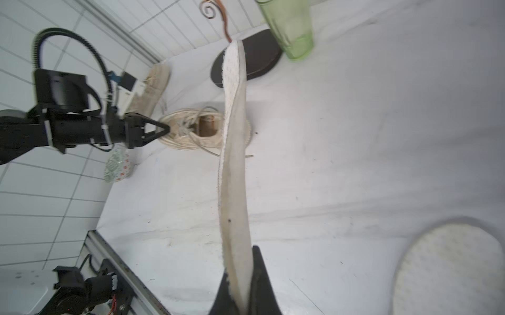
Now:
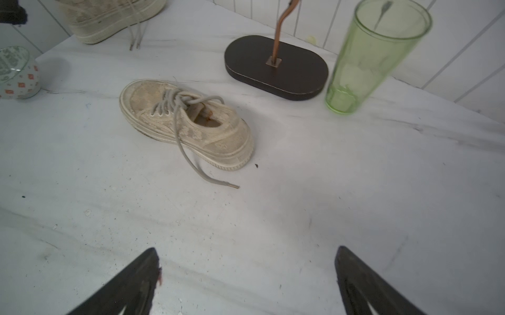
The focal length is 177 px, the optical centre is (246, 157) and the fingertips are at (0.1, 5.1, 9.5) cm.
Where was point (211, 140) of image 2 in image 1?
[217, 141]
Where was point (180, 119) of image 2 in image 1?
[194, 137]
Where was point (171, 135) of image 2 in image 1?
[196, 146]
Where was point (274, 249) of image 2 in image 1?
[286, 177]
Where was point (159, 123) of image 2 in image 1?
[186, 141]
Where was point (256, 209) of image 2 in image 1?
[267, 160]
